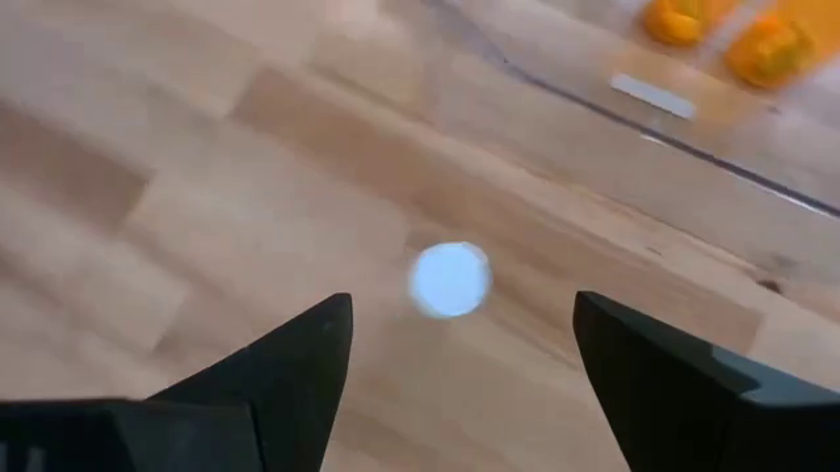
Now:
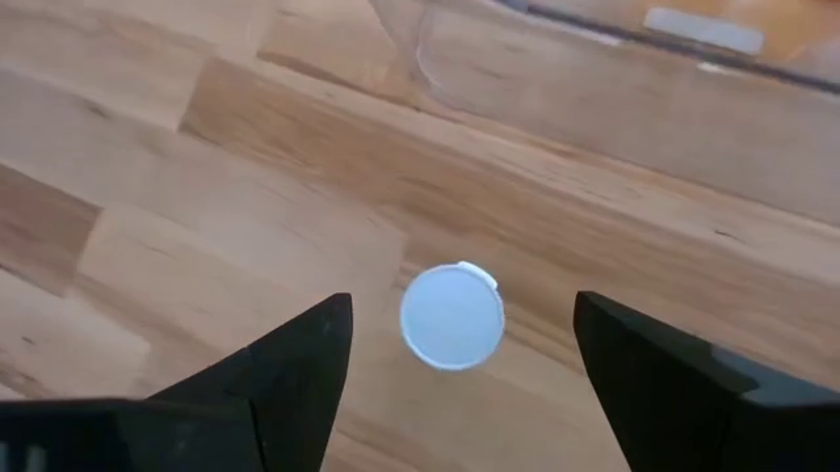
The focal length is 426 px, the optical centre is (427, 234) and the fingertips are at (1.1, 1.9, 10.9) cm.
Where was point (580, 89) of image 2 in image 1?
[558, 129]
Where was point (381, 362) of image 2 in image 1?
[383, 323]
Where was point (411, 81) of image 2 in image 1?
[431, 105]
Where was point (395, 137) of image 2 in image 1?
[412, 147]
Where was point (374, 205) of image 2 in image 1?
[388, 199]
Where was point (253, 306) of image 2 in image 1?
[278, 270]
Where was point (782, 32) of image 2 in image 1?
[711, 106]
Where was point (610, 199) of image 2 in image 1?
[573, 216]
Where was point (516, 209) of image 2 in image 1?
[501, 214]
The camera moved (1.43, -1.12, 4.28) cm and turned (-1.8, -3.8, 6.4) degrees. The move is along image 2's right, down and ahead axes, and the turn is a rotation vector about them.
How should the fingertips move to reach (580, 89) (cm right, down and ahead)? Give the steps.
Match in image 1: (558, 129)
Lens distortion: small
Corrected for the turn = (558, 129) rotated by (1.8, 3.8, -6.4) degrees = (577, 96)
Parallax in y = 96 - 89 = 7 px, too small to triangulate
Estimated depth: about 17.1 cm
Right of the camera = (x - centre x) * depth / focal length = (580 - 427) * 17.1 / 426 = 6.1 cm
Down from the camera = (y - centre y) * depth / focal length = (89 - 234) * 17.1 / 426 = -5.8 cm
Offset = (right, down, depth) - fingertips = (6.1, -5.8, 17.1) - (1.1, 1.9, 10.9) = (5.0, -7.7, 6.2) cm
Would closing now pinch that exact spot? no
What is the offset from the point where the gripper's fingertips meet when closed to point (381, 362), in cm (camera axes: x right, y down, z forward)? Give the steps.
Match in image 1: (383, 323)
Lens distortion: small
Corrected for the turn = (383, 323) rotated by (1.8, 3.8, -6.4) degrees = (421, 312)
Parallax in y = 312 - 362 = -50 px
Pixels from centre = 312 - 234 = 78 px
Depth = (focal length * move down - pixels from centre * move ahead) / parallax = (426 * (-1.12) - 78 * 4.28) / (-50) = (-477.12 - 333.84) / (-50) = -810.96 / (-50) = 16.2 cm
Right of the camera = (x - centre x) * depth / focal length = (381 - 427) * 16.2 / 426 = -1.7 cm
Down from the camera = (y - centre y) * depth / focal length = (362 - 234) * 16.2 / 426 = 4.9 cm
Offset = (right, down, depth) - fingertips = (-1.7, 4.9, 16.2) - (1.1, 1.9, 10.9) = (-2.8, 3.0, 5.3) cm
Would closing now pinch that exact spot? no
